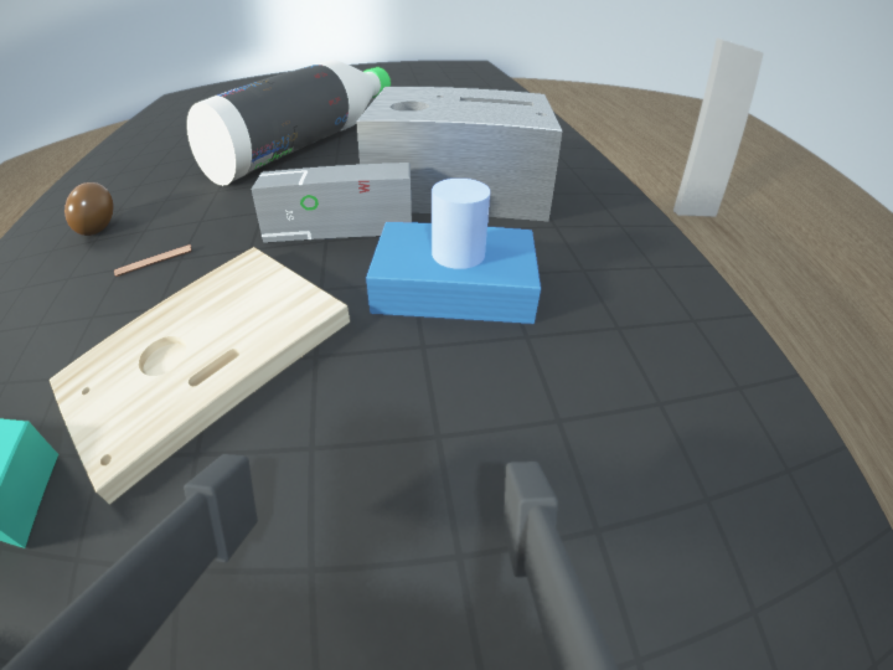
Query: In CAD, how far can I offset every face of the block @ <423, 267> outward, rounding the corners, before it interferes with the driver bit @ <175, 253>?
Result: 5 inches
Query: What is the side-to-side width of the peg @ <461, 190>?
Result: 1 inch
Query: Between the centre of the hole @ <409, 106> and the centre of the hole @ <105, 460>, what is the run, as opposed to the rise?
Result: 10 inches
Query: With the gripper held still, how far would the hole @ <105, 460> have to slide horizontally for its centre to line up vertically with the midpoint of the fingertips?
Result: 4 inches
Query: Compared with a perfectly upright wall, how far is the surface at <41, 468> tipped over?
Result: 0 degrees
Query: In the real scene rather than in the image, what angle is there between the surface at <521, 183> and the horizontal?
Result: 90 degrees
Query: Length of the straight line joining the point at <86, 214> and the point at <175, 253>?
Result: 4 inches
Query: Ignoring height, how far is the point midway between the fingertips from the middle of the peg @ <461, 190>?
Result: 5 inches
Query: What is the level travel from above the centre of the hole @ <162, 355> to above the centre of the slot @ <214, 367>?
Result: 1 inch
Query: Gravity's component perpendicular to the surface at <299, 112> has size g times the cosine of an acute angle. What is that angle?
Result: 77 degrees
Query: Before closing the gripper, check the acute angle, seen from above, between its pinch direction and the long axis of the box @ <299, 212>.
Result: 4 degrees
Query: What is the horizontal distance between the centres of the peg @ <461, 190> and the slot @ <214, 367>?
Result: 5 inches
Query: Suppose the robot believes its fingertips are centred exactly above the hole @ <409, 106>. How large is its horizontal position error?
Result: 9 inches
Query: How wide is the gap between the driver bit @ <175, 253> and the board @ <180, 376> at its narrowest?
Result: 2 inches
